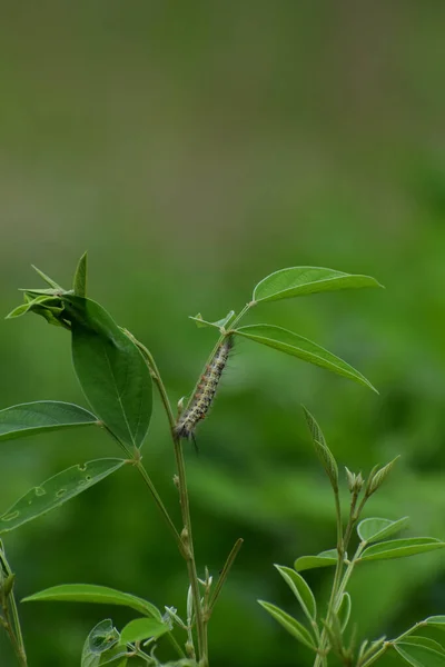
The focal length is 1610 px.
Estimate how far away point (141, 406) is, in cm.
47.7
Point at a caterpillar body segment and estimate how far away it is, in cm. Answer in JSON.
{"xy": [204, 392], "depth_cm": 51.1}
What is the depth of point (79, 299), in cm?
46.4
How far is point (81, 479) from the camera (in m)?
0.469
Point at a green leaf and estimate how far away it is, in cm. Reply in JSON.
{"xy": [110, 370], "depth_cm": 47.4}
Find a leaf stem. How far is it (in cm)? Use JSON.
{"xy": [224, 575], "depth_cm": 46.3}
